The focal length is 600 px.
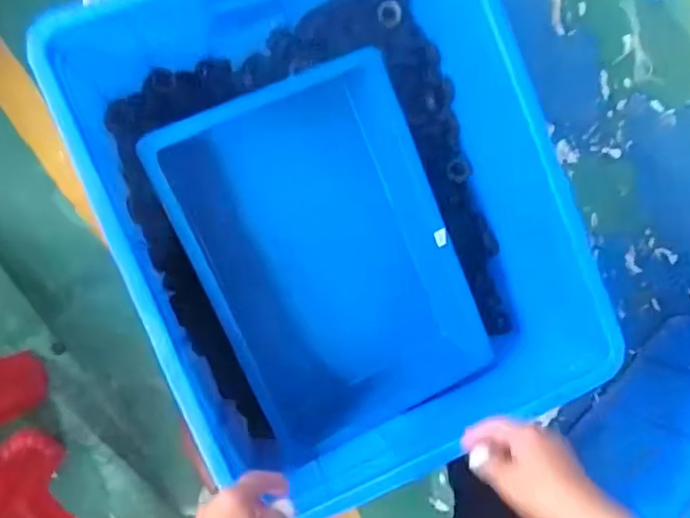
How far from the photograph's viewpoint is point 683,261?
1175 mm

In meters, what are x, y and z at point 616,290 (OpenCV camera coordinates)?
(0.516, 0.059, 1.131)

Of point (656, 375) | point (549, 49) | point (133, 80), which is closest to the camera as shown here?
point (133, 80)

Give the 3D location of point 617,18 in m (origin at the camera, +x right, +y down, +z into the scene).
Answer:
(0.556, -0.491, 1.214)

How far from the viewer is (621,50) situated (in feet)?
3.959

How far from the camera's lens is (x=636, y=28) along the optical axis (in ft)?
3.977

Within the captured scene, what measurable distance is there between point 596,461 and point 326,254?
21.90 inches

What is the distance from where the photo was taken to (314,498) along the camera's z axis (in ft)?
2.206

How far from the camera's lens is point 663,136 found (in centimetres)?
120.1

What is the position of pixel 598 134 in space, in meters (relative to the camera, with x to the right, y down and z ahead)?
(0.501, -0.245, 1.175)

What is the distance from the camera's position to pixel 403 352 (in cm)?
86.0

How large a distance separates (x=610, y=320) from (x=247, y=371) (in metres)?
0.446

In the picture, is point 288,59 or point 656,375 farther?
point 656,375

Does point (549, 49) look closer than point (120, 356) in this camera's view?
No

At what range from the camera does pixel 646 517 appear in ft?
2.848

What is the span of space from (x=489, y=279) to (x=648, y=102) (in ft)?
1.881

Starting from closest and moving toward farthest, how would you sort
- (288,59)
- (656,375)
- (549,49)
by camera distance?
(288,59) < (656,375) < (549,49)

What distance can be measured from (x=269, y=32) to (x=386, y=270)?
40.2 cm

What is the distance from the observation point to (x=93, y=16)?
2.133ft

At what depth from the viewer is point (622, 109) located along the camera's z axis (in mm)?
1199

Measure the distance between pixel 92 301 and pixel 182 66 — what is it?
0.398 metres

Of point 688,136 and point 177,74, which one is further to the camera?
point 688,136

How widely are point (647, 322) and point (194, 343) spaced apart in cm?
84.9
